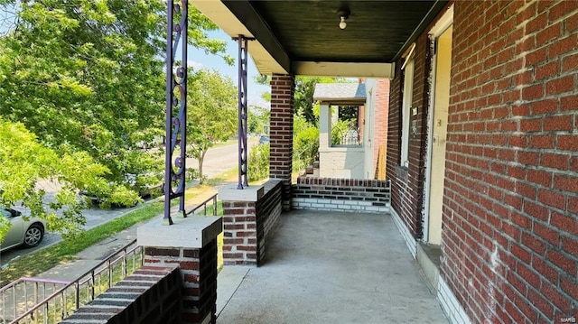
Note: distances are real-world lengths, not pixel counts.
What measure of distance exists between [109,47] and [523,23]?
847 cm

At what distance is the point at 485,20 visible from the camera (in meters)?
2.36

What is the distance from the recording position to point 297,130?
60.8 feet

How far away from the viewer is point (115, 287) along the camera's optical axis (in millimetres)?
1823

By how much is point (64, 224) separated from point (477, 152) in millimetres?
6817

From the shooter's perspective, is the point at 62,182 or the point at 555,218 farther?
the point at 62,182

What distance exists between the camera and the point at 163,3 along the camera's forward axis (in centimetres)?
929

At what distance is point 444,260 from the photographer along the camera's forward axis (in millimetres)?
3041

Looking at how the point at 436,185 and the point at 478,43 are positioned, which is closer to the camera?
the point at 478,43

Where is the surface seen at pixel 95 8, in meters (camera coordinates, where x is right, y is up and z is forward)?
(-3.97, 3.15, 7.74)

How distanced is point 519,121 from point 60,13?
7.38m

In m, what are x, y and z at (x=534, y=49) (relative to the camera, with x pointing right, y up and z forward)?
(1.12, 0.51, 1.72)

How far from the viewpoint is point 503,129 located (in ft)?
6.58

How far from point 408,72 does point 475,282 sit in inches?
153

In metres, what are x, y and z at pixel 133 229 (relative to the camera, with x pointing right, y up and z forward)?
(-4.33, -1.88, 10.48)

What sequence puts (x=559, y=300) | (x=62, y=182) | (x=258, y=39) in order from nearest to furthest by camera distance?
(x=559, y=300) → (x=258, y=39) → (x=62, y=182)

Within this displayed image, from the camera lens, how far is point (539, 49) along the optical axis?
1669mm

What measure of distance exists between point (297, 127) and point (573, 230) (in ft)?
58.0

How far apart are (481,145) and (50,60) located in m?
7.24

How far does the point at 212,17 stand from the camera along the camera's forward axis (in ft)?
10.9

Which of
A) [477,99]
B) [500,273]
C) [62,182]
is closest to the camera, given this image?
[500,273]

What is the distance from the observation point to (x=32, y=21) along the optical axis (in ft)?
21.5

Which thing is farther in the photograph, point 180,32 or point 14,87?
point 14,87
